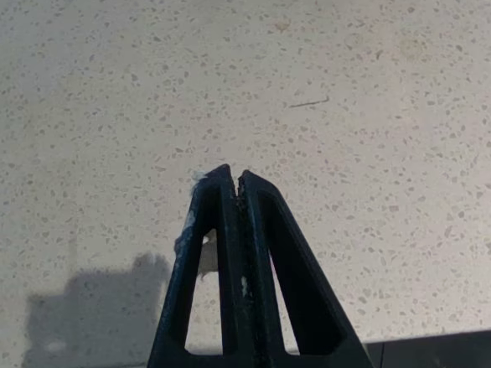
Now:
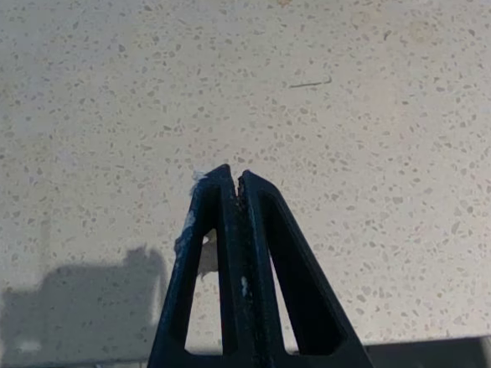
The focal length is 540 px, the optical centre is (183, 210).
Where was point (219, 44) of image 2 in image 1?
[223, 70]
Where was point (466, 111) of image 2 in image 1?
[455, 122]
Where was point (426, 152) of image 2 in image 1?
[418, 163]
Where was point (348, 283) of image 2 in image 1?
[349, 287]
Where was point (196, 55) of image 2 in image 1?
[203, 81]
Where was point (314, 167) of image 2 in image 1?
[315, 180]
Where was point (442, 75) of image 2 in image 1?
[432, 89]
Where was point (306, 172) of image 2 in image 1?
[308, 185]
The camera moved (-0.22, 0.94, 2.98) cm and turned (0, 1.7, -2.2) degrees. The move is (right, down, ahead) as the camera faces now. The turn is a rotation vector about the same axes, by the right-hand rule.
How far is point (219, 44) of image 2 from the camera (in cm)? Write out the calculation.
Same point in image 1: (223, 70)
Lens distortion: small
With the camera's turn undone = (223, 70) rotated by (0, -1.7, 2.2) degrees = (212, 72)
Disparity in y = 72 - 44 = 28 px
Pixels from centre = 72 - 210 = -138 px
Depth = (focal length · move down - pixels from centre · move ahead) / disparity = (540 · 0.94 - (-138) · 2.98) / 28 = (507.6 - (-411.24)) / 28 = 918.84 / 28 = 32.8 cm
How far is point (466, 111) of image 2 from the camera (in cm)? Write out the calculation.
Same point in image 1: (455, 122)
Lens distortion: small
With the camera's turn undone = (455, 122) rotated by (0, -1.7, 2.2) degrees = (438, 133)
Disparity in x = 438 - 466 = -28 px
Pixels from centre = 438 - 183 = 255 px
Depth = (focal length · move right - pixels from centre · move ahead) / disparity = (540 · (-0.22) - 255 · 2.98) / (-28) = (-118.8 - 759.9) / (-28) = -878.7 / (-28) = 31.4 cm
